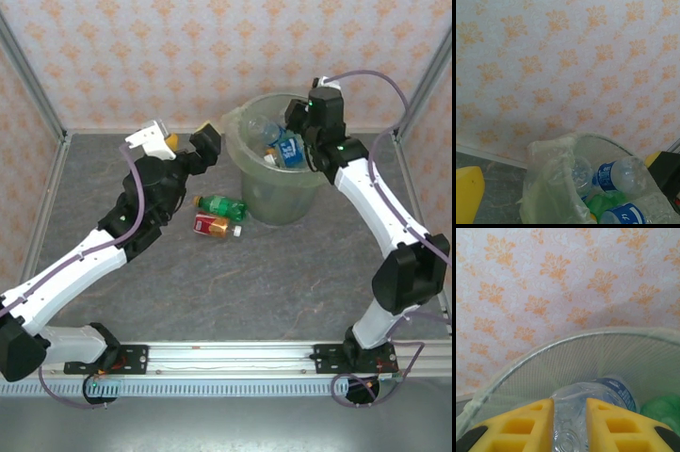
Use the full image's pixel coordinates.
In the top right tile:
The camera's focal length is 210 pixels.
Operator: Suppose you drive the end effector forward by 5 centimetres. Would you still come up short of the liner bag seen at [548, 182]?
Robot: Yep.
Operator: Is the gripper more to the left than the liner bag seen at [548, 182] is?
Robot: Nope.
